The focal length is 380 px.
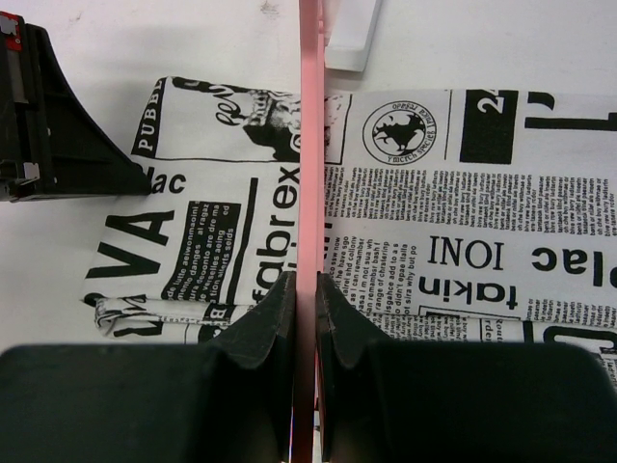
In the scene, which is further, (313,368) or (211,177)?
(211,177)

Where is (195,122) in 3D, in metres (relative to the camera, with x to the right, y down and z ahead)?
(-0.086, -0.084, 0.298)

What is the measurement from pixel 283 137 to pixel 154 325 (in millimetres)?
163

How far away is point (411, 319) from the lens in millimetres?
231

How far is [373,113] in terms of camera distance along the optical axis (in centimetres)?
26.6

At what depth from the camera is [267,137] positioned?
0.282 metres

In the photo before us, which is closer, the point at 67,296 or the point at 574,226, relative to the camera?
the point at 574,226

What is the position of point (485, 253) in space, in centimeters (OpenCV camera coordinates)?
(11.1, 1.4, 23.3)

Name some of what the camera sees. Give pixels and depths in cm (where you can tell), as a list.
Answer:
- hanger [310,145]
- trousers [463,193]: 24.5 cm

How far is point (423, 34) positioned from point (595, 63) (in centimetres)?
12.6

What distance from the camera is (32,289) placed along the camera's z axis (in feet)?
0.946

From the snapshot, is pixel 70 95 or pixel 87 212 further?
pixel 87 212

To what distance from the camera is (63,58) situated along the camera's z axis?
0.355 meters

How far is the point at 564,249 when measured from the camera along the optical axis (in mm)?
223

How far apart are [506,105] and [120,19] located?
0.350m

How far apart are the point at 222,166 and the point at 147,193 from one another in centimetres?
6.3

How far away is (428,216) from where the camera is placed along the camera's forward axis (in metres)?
0.245

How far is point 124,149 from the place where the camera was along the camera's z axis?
30.7 cm
